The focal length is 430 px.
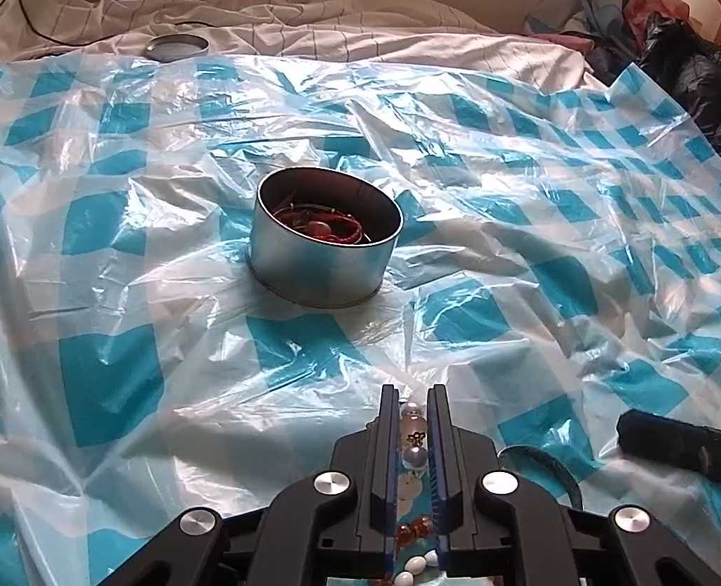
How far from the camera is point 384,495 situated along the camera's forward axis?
77 mm

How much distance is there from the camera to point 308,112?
0.460 meters

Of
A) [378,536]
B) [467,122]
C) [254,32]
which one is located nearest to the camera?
[378,536]

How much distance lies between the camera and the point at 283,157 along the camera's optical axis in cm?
36.6

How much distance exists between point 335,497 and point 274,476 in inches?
4.63

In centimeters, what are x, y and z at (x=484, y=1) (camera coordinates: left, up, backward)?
(-34.9, 88.3, -105.3)

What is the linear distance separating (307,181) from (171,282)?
0.423ft

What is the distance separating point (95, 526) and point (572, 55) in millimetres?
1235

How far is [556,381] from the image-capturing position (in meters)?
0.254

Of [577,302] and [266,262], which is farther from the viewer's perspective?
[577,302]

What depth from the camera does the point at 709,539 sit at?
0.532 feet

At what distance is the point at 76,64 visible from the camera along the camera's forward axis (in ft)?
1.399

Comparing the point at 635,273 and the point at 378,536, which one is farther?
the point at 635,273

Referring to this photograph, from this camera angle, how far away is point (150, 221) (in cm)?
25.9

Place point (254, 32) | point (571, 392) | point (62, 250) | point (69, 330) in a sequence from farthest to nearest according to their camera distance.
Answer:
point (254, 32), point (571, 392), point (62, 250), point (69, 330)

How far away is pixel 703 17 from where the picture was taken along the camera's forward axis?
3.346 ft

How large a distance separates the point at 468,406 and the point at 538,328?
0.337 feet

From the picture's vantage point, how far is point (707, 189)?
63.5 cm

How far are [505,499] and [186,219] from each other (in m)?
0.267

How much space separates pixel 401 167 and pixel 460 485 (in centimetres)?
38.6

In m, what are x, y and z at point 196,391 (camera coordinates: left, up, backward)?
(0.079, -0.047, -0.194)

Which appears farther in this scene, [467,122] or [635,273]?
[467,122]

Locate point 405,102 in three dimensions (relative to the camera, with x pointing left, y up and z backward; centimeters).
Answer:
(-5.3, 24.1, -50.9)
